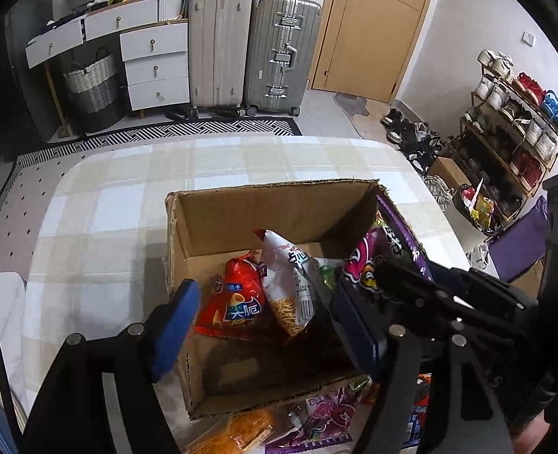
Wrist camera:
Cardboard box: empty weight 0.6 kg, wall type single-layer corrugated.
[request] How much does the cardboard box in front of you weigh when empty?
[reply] 0.6 kg
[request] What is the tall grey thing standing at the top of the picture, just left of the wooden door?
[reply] It is a grey suitcase with ridged sides.
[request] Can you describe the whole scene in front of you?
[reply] An open cardboard box with snack packets in it sits on a pale table, with more shiny packets lying in front of it and my black gripper holding a purple one at its right side. Behind the table are white drawers, a woven basket, a grey suitcase and a wooden door. Shoes fill a rack on the right, and more shoes lie on the floor near it.
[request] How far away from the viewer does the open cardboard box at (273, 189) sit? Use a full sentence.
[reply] From the lens, the open cardboard box at (273, 189) is about 0.191 metres away.
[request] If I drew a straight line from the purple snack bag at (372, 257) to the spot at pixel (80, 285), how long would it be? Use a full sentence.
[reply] The vector from the purple snack bag at (372, 257) to the spot at pixel (80, 285) has a length of 0.319 metres.
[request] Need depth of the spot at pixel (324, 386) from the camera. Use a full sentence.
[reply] The depth at the spot at pixel (324, 386) is 0.114 metres.
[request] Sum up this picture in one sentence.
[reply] My black gripper is holding a purple snack bag at an open cardboard box that already has a few colourful snack packets inside.
